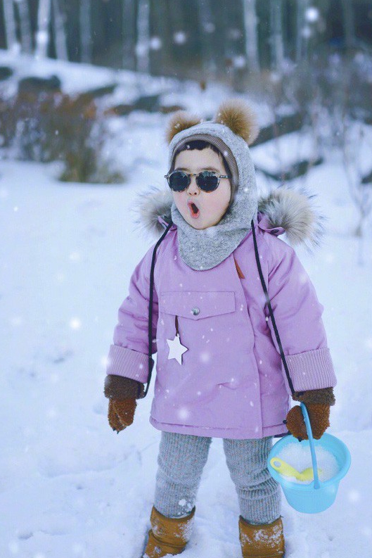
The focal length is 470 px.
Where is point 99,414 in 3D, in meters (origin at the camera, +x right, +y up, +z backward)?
(-0.45, -0.70, -2.46)

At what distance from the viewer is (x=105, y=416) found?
2.45 metres

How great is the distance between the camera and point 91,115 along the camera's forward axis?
5669 millimetres

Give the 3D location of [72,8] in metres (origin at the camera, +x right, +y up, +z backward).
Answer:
(-4.69, 11.22, -19.29)

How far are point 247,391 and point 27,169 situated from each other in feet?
16.0

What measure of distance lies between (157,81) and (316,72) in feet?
16.6

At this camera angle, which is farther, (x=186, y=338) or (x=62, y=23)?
(x=62, y=23)

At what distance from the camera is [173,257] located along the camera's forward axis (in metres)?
1.61

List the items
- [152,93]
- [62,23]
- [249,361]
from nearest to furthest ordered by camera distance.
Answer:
1. [249,361]
2. [152,93]
3. [62,23]

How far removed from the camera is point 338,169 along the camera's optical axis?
6309 mm

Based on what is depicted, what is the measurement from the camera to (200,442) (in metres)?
1.63

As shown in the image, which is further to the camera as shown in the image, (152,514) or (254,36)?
(254,36)

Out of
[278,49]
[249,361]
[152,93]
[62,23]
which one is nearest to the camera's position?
[249,361]

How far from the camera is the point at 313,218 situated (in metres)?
1.56

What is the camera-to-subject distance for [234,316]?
150cm

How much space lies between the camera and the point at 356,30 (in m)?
17.5

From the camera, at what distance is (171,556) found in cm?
165

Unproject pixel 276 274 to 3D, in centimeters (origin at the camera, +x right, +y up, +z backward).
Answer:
(29, 1, -151)

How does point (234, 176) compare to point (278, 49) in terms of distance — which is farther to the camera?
point (278, 49)

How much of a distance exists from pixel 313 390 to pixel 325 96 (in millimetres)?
6760

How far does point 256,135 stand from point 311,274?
6.88ft

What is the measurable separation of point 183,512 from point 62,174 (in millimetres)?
4263

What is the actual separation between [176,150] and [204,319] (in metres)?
0.58
